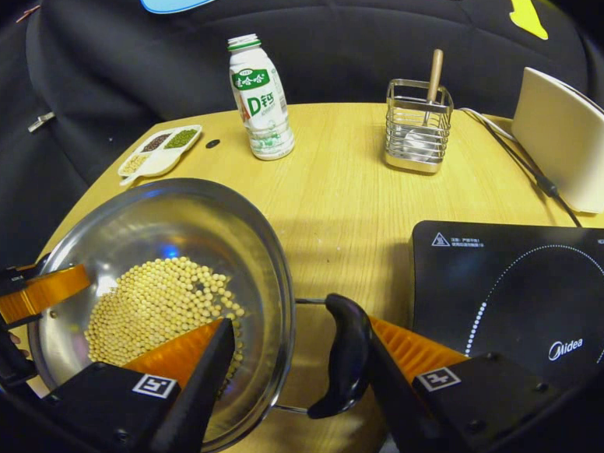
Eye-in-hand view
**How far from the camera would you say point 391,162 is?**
approx. 30.0 cm

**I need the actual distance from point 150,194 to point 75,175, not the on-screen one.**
approx. 77.9 cm

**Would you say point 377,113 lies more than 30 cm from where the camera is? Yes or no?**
yes

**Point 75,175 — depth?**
approx. 59.6 cm

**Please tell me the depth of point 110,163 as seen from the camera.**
approx. 68.9 cm

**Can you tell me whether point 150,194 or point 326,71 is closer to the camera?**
point 150,194

